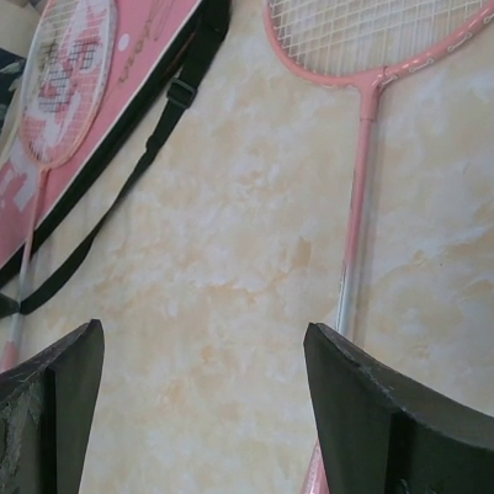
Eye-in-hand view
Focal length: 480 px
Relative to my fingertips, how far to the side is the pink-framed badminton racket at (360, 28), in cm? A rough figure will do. right 10 cm
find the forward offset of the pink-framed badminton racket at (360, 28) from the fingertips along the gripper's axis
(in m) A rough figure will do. about 0.23 m
